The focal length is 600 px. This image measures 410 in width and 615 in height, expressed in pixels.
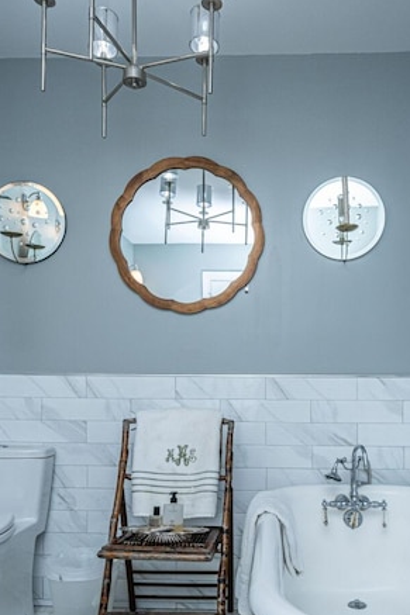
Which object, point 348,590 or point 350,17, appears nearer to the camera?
point 348,590

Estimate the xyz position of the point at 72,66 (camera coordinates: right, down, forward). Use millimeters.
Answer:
(-576, -1049, 2965)

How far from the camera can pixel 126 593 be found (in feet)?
8.56

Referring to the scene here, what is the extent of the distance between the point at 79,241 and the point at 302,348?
1119mm

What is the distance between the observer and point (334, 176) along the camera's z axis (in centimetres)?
276

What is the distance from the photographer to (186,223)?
2.79 m

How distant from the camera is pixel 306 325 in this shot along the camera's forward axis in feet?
8.81

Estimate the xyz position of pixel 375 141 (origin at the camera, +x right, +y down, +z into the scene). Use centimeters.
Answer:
(77, -72, 277)

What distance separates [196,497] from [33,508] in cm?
73

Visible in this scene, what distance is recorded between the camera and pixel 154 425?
249cm

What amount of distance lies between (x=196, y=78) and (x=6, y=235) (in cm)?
112

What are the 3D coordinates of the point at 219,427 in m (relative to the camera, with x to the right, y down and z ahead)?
(0.06, 0.51, 2.47)

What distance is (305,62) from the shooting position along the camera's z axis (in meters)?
2.85

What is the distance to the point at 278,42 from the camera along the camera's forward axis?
2.78 meters

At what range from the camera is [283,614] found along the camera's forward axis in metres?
1.04

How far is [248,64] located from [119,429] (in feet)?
5.72

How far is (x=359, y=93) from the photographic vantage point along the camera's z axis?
281 centimetres

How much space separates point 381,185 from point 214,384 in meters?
1.17

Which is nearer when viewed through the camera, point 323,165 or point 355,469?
point 355,469

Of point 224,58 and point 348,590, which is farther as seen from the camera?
point 224,58

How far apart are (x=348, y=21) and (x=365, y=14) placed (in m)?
0.08
